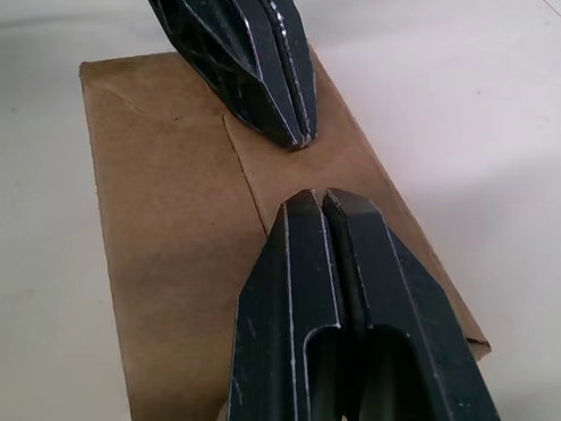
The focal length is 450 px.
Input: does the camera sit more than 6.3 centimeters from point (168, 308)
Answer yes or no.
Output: yes
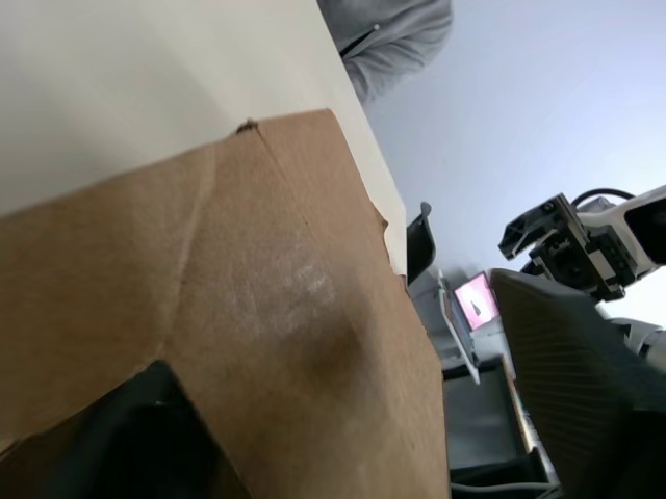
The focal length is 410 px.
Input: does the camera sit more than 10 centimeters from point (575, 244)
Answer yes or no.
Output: yes
